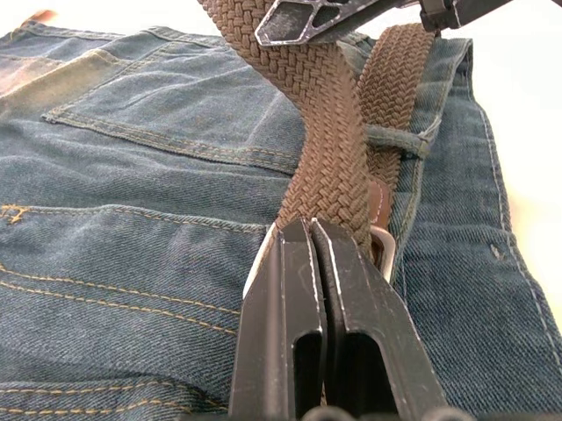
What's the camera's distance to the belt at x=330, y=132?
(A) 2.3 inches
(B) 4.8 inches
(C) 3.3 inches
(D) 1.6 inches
B
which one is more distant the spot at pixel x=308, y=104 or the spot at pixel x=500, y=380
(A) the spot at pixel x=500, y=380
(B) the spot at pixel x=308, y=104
B
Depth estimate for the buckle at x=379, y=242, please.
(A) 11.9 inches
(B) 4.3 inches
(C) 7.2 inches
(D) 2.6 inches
B
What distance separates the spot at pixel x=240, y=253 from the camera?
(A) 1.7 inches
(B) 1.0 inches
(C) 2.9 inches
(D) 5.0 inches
D
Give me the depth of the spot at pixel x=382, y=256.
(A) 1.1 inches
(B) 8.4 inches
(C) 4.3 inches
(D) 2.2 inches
C
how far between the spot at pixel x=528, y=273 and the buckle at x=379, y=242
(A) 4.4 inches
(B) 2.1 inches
B
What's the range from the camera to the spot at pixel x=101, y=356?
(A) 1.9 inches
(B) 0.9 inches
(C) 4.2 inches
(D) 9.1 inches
C
